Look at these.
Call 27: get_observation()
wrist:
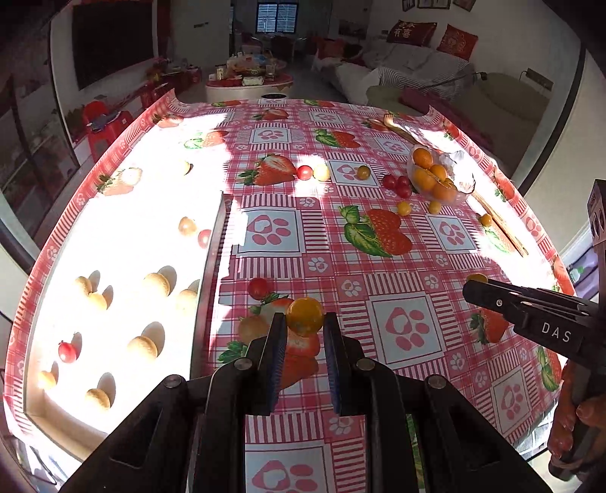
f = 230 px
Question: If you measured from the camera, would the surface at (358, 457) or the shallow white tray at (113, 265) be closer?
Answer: surface at (358, 457)

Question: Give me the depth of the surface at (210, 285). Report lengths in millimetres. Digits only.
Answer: 193

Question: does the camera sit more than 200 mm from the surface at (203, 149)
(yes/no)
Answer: yes

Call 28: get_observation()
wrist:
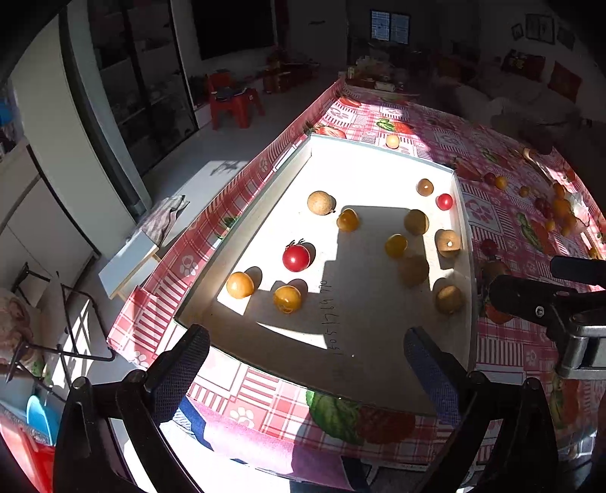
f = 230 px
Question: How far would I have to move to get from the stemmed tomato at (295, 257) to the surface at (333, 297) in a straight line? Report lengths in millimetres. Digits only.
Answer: 44

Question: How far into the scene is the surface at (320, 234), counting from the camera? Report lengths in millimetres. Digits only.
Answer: 226

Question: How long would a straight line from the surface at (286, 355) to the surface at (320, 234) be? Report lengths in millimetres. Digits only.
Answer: 119

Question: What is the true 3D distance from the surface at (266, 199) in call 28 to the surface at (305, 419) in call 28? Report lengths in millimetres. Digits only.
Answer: 203

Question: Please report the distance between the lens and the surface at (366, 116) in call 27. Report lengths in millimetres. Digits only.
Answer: 519

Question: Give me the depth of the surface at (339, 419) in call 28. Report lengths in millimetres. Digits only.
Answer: 133

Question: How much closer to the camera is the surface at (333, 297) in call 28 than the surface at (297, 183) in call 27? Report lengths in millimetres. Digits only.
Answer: 123

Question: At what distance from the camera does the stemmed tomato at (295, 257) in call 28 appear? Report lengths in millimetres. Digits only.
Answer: 188

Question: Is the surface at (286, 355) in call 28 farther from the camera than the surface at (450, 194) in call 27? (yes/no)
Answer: no

